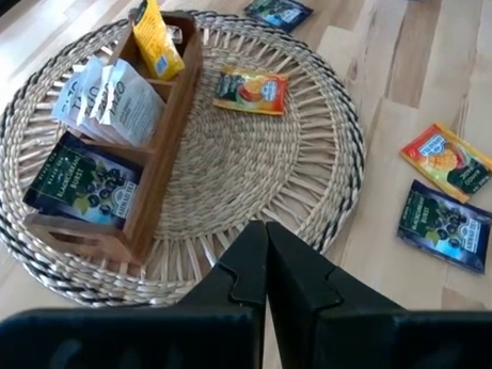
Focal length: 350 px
Operator: If the arm picks up the black tea sachet at pixel (82, 177) and sets it down on the orange sachet at pixel (250, 90), is its sideways motion in the image leftward? Format: JSON
Robot: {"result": "no"}
Operator: Which of the orange sachet at pixel (250, 90) or the black tea sachet at pixel (82, 177) would a wiper moving downward from the image's top border reach sooner? Format: JSON
Robot: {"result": "the orange sachet"}
Operator: Which direction of camera yaw, left or right, would bring the wooden tray at pixel (165, 119) closer to the middle of the image? Format: JSON
Robot: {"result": "left"}
